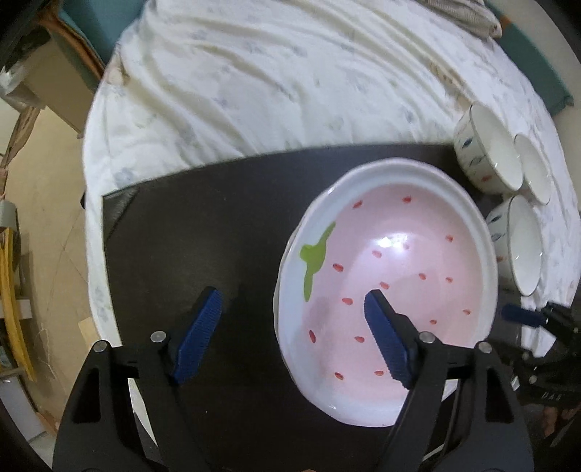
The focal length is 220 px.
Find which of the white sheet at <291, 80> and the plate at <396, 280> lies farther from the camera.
the white sheet
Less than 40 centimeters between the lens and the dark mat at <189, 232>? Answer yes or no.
yes
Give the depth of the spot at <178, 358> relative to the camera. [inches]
2.5 inches
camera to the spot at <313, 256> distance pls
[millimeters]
131 millimeters
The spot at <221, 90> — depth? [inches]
7.3 inches
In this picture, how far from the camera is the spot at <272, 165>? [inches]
7.0 inches
